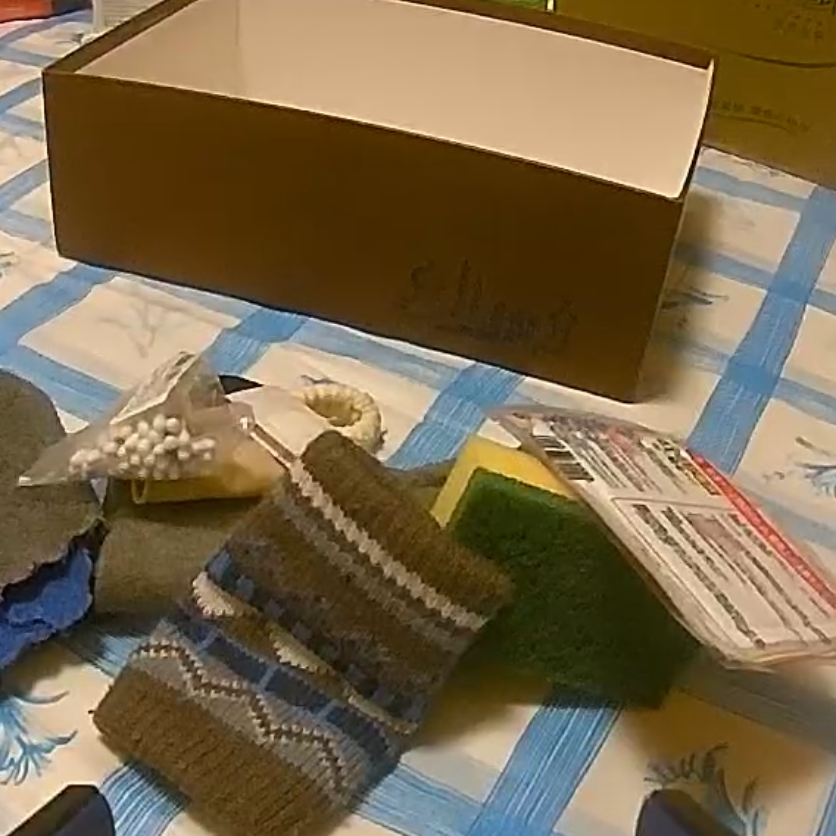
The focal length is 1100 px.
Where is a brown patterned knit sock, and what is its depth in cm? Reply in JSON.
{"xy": [300, 638], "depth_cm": 38.7}
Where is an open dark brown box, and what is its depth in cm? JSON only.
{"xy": [381, 193], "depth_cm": 51.9}
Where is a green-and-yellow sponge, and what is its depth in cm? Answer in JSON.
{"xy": [557, 562], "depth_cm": 37.0}
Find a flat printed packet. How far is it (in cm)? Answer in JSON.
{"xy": [705, 530], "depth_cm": 38.3}
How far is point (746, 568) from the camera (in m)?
0.369
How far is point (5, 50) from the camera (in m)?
0.858
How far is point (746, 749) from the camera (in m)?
0.400
